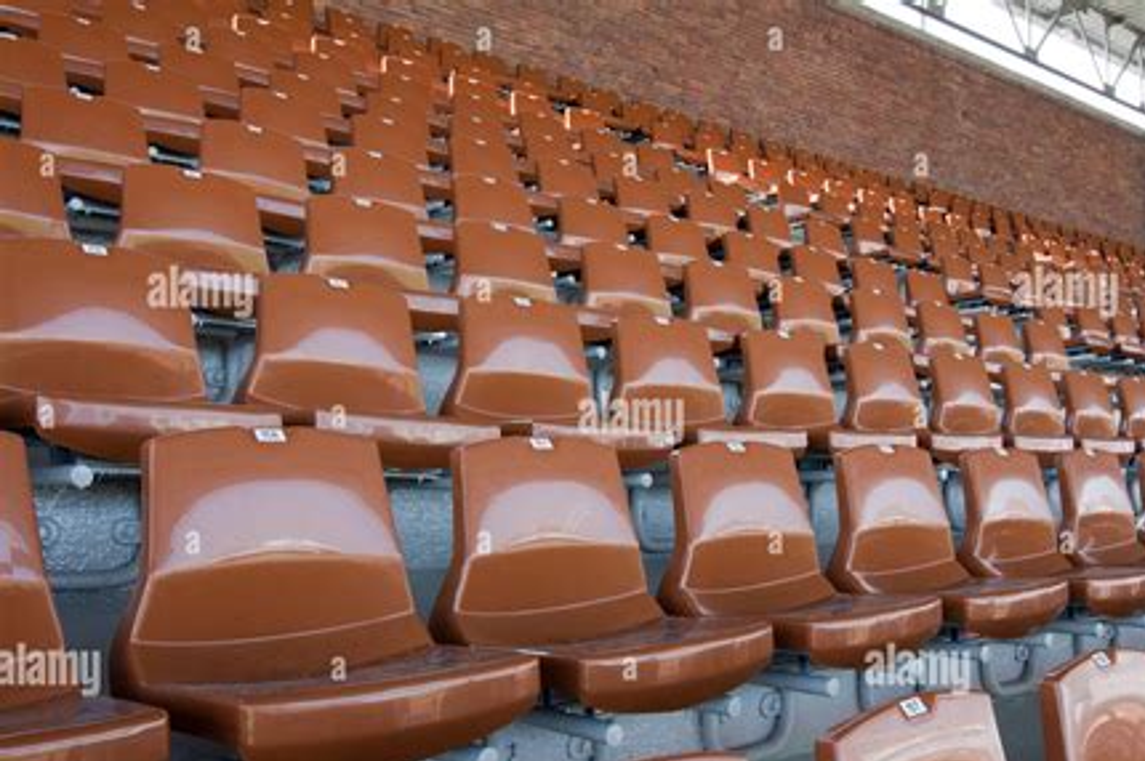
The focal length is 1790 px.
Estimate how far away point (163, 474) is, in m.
2.104
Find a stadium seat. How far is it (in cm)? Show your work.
Location: (312, 615)
Edge pixels: (147, 477), (461, 743)
Size in pixels = √((461 - 147)² + (743 - 477)²) = 412 px
Real size ≈ 48.5 cm
Distance = focal length · real size / size in pixels = 1790 · 48.5 / 412 = 210.7 cm
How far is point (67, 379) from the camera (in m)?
2.524
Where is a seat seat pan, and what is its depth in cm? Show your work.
Location: (360, 711)
Edge pixels: (179, 727), (536, 690)
Size in pixels = √((536 - 179)² + (727 - 690)²) = 359 px
Real size ≈ 37.9 cm
Distance = focal length · real size / size in pixels = 1790 · 37.9 / 359 = 189.0 cm
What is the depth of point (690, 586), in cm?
270.3
